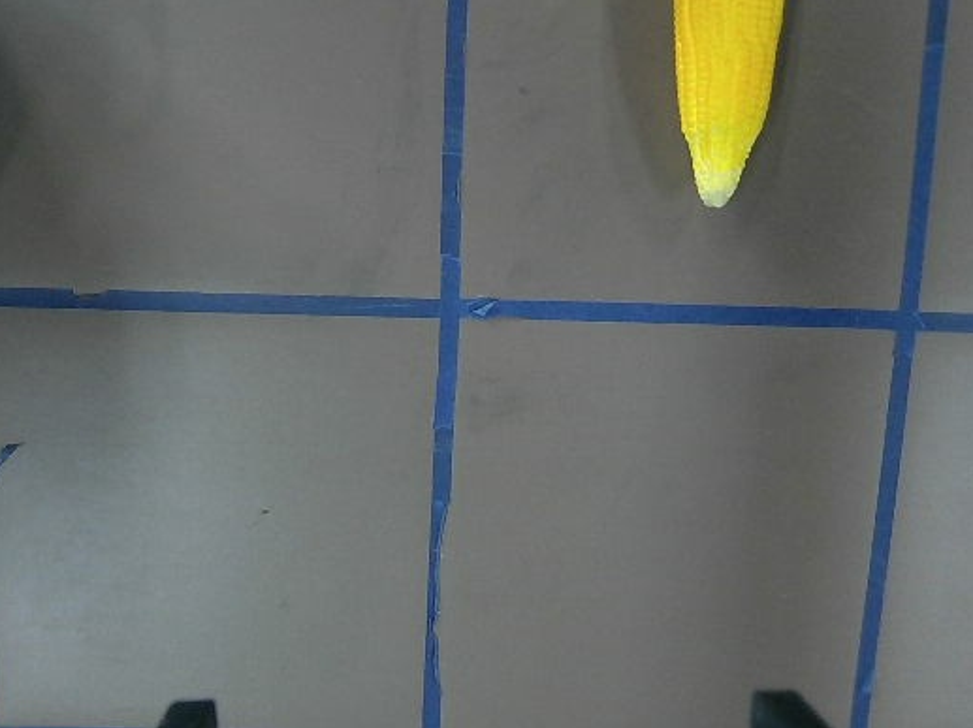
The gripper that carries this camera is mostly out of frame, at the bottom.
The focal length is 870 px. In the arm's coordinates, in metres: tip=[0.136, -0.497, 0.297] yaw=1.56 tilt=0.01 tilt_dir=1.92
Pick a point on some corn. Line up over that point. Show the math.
Corn: at (733, 42)
Going straight down, the gripper lands at: (434, 458)
Gap right in the picture ≈ 0.136 m
Gap up in the picture ≈ 0.194 m
Picture right, in the arm's axes = (cos(yaw), sin(yaw)) = (cos(1.56), sin(1.56)) = (0.011, 1.000)
Picture up, in the arm's axes = (-sin(yaw), cos(yaw)) = (-1.000, 0.011)
Move = gap right × picture right + gap up × picture up = 0.136 × (0.011, 1.000) + 0.194 × (-1.000, 0.011) = (-0.193, 0.138) m
Goal = tip + move = (0.136, -0.497) + (-0.193, 0.138) = (-0.057, -0.359) m
Distance to move = √((-0.193)² + 0.138²) = 0.237 m
Lined up already (within 0.02 m)? 0.237 ≥ 0.02, so no
